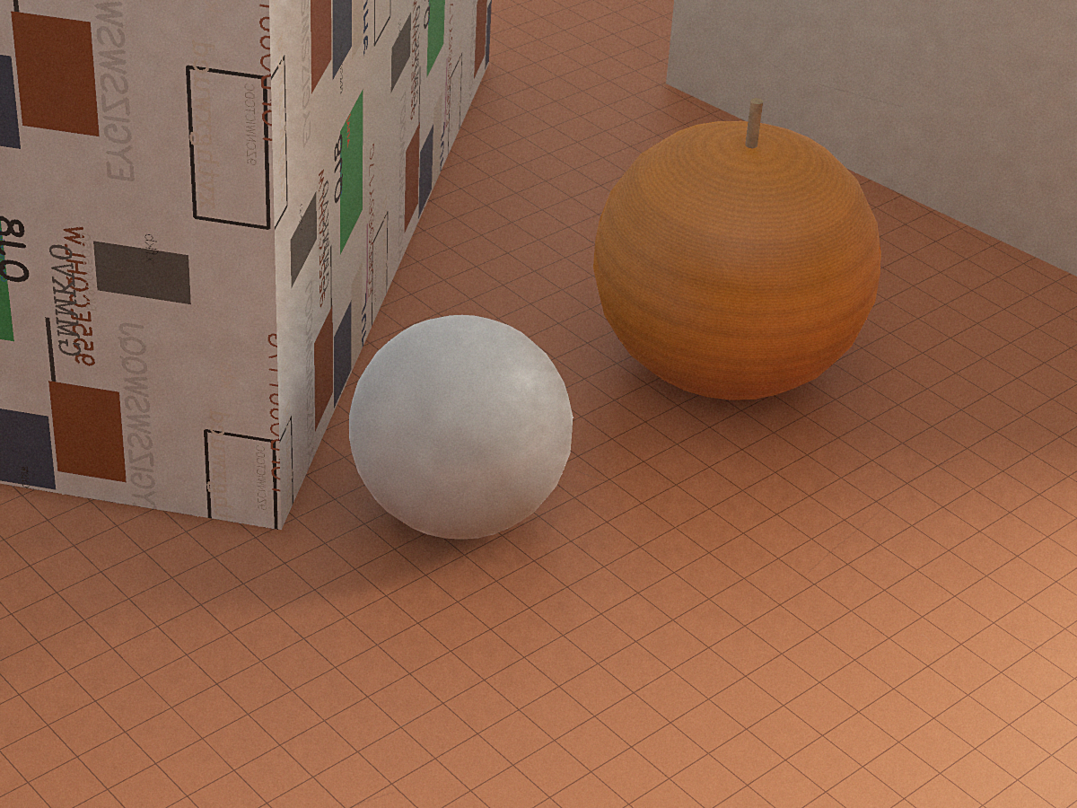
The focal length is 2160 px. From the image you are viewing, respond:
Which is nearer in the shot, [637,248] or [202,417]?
[202,417]

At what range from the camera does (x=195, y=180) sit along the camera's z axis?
37.5cm

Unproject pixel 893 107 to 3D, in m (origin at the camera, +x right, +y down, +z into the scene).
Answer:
(0.086, -0.072, 0.525)

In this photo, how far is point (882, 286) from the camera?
501mm

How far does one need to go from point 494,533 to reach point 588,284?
3.91 inches

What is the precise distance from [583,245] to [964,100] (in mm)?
96

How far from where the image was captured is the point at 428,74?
1.625 ft

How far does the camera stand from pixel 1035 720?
389 millimetres

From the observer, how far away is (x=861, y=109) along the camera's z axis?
53.2 cm

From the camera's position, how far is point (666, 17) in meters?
0.60

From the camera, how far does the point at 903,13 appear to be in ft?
1.68

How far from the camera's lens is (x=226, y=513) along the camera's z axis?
419mm

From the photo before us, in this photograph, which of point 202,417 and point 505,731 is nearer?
point 505,731

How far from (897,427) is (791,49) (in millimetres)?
125

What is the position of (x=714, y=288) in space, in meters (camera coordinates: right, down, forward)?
(0.035, -0.023, 0.427)

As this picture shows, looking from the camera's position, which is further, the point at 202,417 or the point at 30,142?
the point at 202,417

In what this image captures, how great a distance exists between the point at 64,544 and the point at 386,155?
4.35 inches

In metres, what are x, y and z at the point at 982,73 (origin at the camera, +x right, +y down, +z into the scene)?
(0.103, -0.077, 0.503)

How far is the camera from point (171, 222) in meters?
0.38

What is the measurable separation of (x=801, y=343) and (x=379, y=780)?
0.13 meters

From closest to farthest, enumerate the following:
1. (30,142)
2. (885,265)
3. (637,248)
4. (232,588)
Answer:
(30,142)
(232,588)
(637,248)
(885,265)

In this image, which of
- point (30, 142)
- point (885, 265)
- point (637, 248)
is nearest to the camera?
point (30, 142)

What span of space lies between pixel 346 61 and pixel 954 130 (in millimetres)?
170
